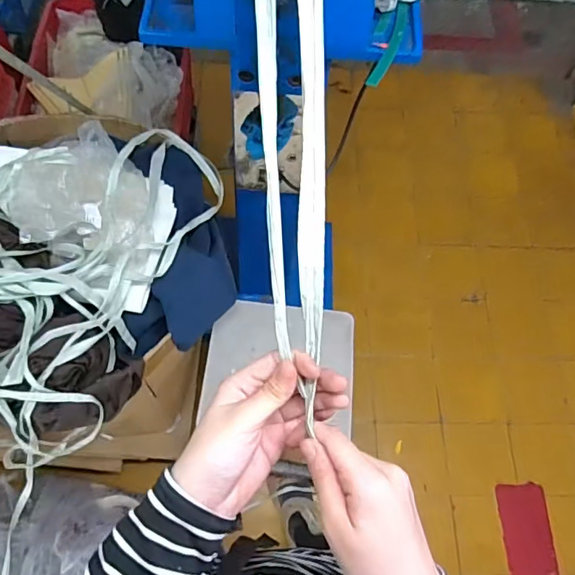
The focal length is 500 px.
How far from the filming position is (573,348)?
1.586 m

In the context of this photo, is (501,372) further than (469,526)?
Yes

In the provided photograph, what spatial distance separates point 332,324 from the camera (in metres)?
0.967

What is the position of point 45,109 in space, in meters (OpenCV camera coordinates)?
(-0.605, -0.445, 1.224)

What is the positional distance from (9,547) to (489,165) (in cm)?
177.7

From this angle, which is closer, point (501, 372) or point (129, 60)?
point (129, 60)

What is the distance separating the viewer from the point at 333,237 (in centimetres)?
156.7

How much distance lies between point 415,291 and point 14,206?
1145mm

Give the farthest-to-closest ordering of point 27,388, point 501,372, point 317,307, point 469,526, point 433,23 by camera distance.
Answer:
point 433,23 → point 501,372 → point 469,526 → point 27,388 → point 317,307

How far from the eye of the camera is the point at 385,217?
5.322 feet

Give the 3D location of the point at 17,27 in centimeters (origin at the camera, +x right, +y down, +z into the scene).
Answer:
(-85.6, -82.5, 155.0)

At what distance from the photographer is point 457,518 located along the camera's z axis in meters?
1.335

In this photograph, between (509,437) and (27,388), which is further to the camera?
(509,437)

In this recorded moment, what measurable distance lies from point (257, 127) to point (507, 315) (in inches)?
53.94

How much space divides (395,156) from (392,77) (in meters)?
0.311

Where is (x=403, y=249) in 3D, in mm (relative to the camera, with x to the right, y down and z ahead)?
(368, -122, 1601)

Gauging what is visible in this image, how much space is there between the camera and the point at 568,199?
1.694m

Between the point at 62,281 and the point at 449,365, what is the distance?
1127 mm

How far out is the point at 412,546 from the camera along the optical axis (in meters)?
0.314

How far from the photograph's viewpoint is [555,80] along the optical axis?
1963 millimetres

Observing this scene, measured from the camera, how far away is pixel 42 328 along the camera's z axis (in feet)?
2.509

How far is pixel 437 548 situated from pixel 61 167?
1267mm

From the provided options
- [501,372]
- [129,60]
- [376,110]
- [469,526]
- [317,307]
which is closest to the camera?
[317,307]
